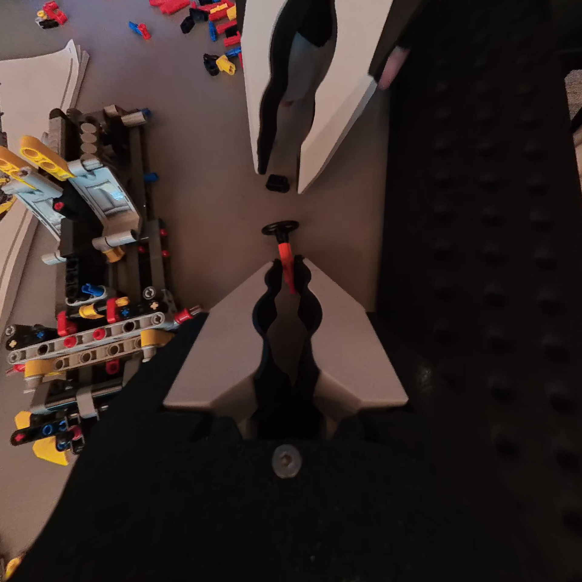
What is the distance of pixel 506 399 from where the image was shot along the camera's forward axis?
0.108m

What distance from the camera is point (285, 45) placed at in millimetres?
127

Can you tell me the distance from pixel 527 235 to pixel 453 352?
7.3 cm

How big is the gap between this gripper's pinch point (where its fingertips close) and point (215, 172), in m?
0.095

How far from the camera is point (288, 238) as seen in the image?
0.150 metres

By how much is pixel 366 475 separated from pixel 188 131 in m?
0.236

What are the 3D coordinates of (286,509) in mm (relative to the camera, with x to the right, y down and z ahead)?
(-1, 39, 43)

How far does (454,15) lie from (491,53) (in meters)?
0.042

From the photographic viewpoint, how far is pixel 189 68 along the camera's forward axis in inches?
8.22

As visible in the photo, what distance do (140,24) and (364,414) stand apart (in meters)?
0.346

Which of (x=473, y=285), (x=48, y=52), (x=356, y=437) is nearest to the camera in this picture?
(x=356, y=437)

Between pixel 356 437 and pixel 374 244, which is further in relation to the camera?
pixel 374 244

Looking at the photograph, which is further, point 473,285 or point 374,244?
point 374,244

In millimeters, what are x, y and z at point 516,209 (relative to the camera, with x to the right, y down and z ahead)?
(119, -43, 129)

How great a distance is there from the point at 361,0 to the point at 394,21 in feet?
0.054

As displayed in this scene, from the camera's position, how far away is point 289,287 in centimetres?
14.9

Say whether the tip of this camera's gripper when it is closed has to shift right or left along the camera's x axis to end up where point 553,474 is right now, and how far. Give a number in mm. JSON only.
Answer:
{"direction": "right", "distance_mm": 107}

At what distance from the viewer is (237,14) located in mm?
122

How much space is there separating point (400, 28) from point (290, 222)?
9.2 cm

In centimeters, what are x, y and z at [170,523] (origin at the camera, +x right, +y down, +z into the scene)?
(-2.1, 4.0, 4.2)

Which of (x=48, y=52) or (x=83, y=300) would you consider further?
(x=48, y=52)

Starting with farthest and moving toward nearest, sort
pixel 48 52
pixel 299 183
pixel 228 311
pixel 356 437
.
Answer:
pixel 48 52
pixel 299 183
pixel 228 311
pixel 356 437

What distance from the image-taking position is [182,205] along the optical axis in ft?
0.576

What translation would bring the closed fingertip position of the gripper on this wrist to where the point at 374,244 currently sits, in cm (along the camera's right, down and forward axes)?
(5.3, -1.5, 0.1)

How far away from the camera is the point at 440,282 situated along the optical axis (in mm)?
124

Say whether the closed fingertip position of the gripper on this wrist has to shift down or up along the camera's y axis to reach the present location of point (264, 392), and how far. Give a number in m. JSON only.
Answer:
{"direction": "down", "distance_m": 0.045}

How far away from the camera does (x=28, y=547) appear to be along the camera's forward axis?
0.132m
